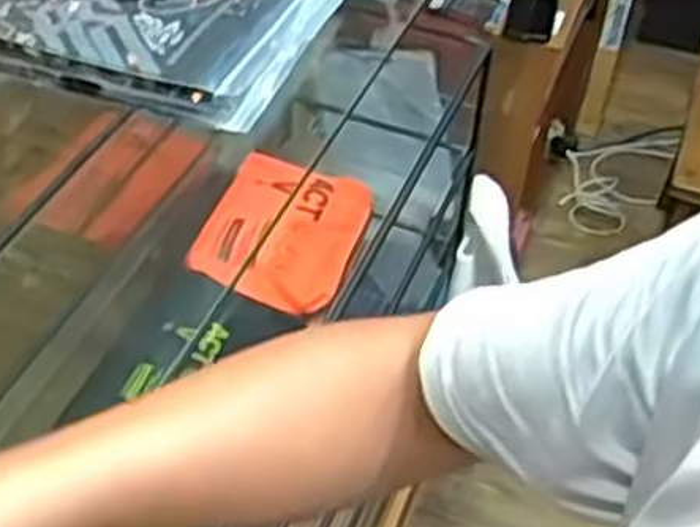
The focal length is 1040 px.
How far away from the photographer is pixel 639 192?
2.462 m

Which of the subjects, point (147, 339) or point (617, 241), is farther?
point (617, 241)

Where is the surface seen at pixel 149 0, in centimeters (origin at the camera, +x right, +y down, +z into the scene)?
(-14.9, -19.4, 76.5)

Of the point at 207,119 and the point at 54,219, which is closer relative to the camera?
the point at 207,119

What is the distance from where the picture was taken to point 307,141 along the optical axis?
1645mm

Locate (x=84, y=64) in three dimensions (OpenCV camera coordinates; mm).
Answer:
(-181, -136, 707)

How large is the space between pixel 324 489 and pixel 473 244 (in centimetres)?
111.4

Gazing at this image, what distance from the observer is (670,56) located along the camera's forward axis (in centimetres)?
274.1

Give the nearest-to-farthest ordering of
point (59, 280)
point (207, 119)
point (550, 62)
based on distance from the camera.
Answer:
point (207, 119), point (550, 62), point (59, 280)

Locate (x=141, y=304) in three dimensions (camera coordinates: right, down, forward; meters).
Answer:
(-0.258, 0.051, 1.289)

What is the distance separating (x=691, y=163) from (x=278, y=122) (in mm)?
733

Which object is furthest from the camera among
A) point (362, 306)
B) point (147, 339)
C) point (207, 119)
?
point (362, 306)

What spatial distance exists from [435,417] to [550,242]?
6.192 feet

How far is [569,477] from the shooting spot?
16.07 inches

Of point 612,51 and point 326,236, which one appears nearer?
point 326,236

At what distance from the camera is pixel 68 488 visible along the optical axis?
409 mm

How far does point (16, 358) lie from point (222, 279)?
37.72 inches

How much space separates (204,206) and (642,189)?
1374 millimetres

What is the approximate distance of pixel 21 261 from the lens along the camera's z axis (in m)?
2.206

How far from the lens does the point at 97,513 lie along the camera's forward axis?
0.415 meters

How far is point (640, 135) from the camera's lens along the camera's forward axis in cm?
265.3

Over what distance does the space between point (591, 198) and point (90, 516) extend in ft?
7.008

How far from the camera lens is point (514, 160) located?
5.980ft
